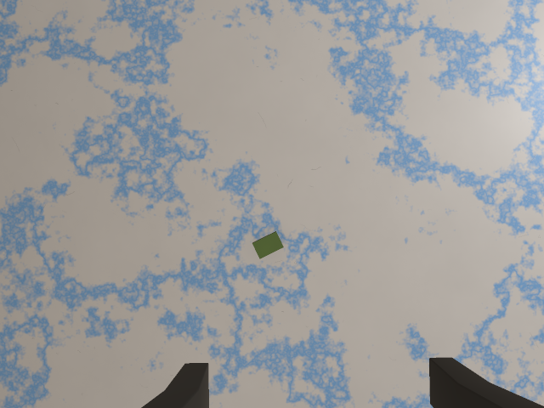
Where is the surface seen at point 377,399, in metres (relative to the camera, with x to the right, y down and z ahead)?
(0.120, 0.221, 0.446)

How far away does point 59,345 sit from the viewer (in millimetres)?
443

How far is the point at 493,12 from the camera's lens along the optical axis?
0.460 m

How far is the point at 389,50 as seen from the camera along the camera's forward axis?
45.7cm

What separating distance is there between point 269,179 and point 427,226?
0.626 feet

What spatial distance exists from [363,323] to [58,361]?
348 mm

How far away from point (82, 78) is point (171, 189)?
163mm

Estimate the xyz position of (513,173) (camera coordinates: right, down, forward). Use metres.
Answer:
(0.280, -0.035, 0.455)

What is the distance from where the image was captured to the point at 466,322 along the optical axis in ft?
1.474

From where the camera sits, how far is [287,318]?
0.447m

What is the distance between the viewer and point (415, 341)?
448 mm

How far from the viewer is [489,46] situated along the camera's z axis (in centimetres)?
45.9

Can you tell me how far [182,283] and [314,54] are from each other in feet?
0.999

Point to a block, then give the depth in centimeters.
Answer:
(268,245), 43.6 centimeters

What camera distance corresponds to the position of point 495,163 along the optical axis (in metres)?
0.455
